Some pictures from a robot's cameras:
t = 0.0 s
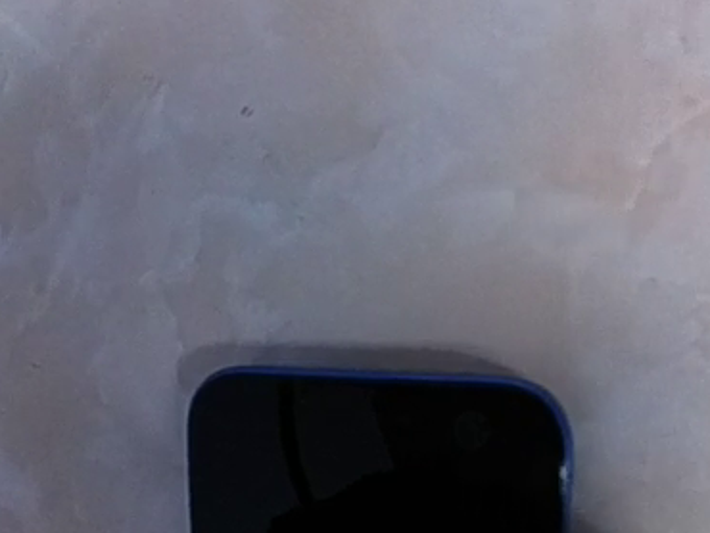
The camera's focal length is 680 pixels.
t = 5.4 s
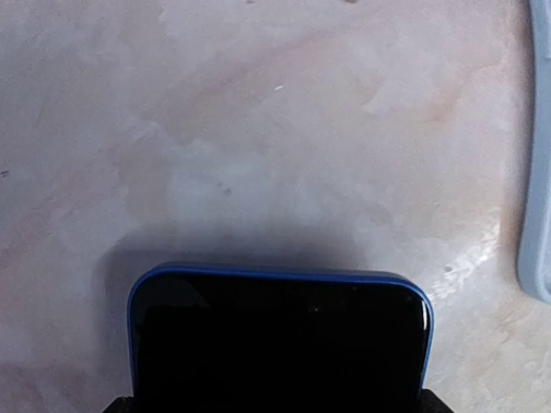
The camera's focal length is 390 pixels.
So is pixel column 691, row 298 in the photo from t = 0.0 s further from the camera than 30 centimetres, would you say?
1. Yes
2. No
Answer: 2. No
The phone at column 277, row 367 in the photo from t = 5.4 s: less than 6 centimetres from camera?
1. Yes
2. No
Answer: 2. No
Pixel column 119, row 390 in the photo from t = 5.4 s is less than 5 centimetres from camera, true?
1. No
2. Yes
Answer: 1. No
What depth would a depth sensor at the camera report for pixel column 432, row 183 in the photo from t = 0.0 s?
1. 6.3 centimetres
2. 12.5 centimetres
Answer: 2. 12.5 centimetres
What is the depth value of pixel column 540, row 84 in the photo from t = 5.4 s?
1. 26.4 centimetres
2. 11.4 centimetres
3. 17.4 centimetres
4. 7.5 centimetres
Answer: 2. 11.4 centimetres
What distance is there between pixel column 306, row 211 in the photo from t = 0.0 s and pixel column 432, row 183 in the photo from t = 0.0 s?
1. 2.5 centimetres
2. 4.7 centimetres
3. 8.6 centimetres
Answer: 1. 2.5 centimetres
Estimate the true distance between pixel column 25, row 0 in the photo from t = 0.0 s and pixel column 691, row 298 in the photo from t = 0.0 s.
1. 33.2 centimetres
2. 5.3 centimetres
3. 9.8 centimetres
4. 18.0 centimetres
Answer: 4. 18.0 centimetres
